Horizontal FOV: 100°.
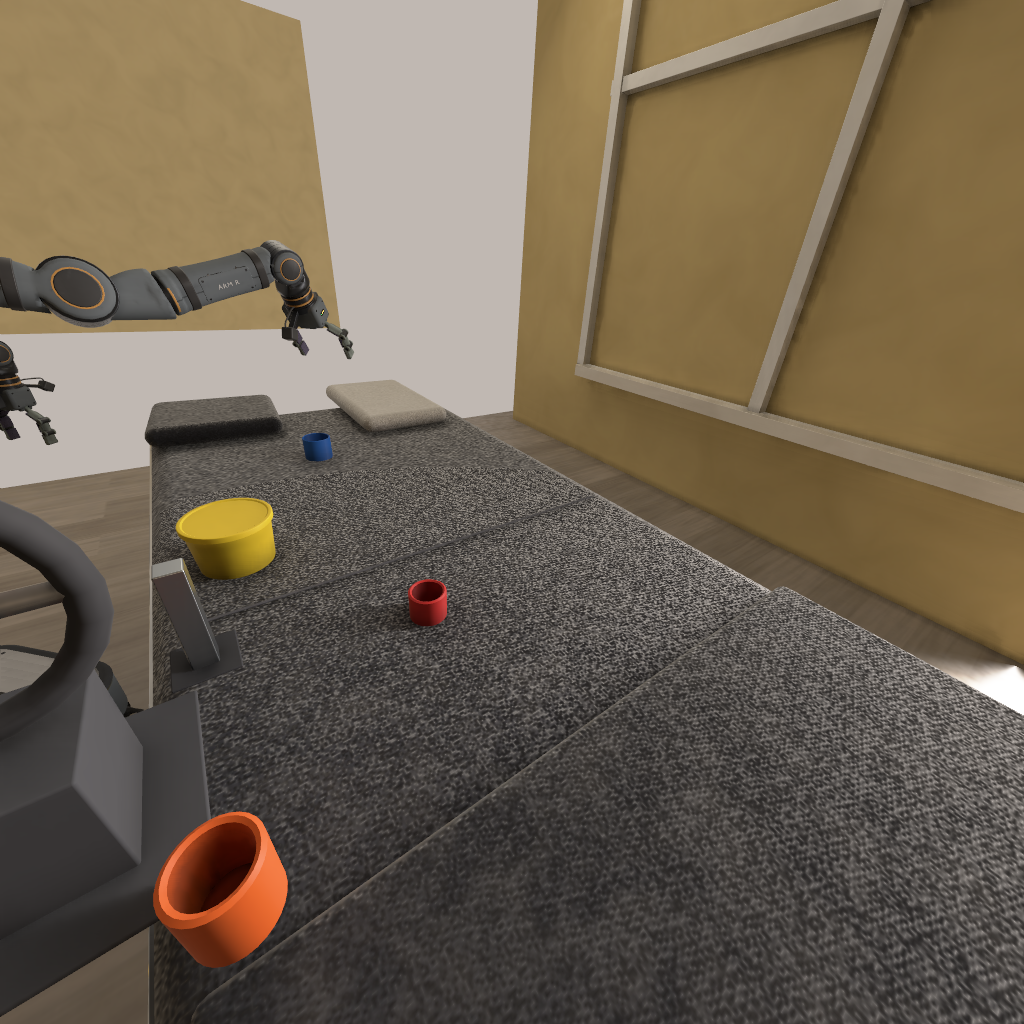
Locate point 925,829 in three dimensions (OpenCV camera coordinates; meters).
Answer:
(0.364, 0.279, 0.375)

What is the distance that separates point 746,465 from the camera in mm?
2201

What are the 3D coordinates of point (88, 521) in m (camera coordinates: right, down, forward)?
(-1.999, 0.045, 2.011)

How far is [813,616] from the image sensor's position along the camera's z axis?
610 mm

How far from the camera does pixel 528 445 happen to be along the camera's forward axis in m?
3.22

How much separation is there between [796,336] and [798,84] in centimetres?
93.3

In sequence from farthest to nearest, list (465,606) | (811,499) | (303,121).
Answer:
(303,121)
(811,499)
(465,606)

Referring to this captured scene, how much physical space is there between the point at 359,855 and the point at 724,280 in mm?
2499

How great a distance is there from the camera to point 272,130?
6.31 meters

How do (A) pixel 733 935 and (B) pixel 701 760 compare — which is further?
(B) pixel 701 760

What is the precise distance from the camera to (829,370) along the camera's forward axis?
5.956ft

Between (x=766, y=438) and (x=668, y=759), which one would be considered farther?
(x=766, y=438)

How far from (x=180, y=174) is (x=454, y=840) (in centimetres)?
880.1

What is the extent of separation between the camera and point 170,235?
616.0cm

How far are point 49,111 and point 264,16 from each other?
298.9cm

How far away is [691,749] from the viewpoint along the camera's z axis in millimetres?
426

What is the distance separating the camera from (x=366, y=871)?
34.6 cm

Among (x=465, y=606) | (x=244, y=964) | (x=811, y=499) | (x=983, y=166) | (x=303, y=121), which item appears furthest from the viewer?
(x=303, y=121)

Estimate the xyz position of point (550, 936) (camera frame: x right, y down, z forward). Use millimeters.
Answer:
(27, 299, 300)

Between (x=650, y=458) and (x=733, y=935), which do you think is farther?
(x=650, y=458)

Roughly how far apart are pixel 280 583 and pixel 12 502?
2.60 metres

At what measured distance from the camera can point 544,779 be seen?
393mm

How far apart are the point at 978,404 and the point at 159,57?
9061mm
